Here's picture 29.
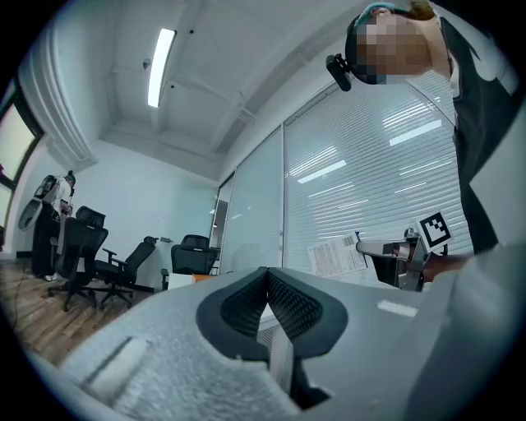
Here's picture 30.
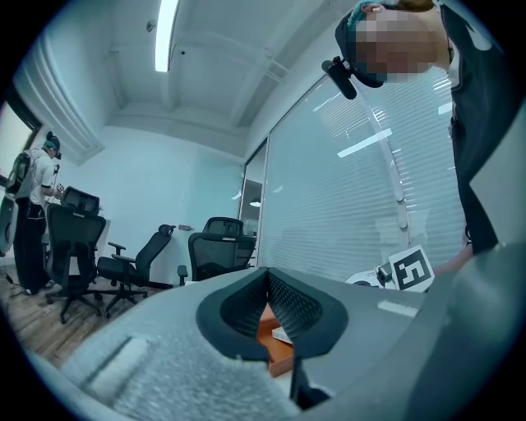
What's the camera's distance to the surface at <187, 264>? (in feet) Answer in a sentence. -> From where the picture was taken, the surface at <187, 264> is about 5.3ft away.
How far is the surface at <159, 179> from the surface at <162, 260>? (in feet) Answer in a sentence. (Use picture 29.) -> distance from the surface at <159, 179> to the surface at <162, 260> is roughly 5.0ft
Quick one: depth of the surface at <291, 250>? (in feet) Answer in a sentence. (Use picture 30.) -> The surface at <291, 250> is at a depth of 2.7ft.
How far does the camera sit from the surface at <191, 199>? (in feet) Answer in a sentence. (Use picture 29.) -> From the lens, the surface at <191, 199> is about 7.6ft away.
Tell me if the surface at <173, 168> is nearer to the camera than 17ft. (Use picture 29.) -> Yep
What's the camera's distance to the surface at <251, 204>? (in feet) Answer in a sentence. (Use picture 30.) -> The estimated depth of the surface at <251, 204> from the camera is 7.0ft.
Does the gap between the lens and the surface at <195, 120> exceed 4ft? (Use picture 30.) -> Yep
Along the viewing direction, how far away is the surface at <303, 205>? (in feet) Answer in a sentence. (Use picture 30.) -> The surface at <303, 205> lies at roughly 2.6ft from the camera.
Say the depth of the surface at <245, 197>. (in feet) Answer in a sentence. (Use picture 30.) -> The camera sees the surface at <245, 197> at a depth of 7.1ft.
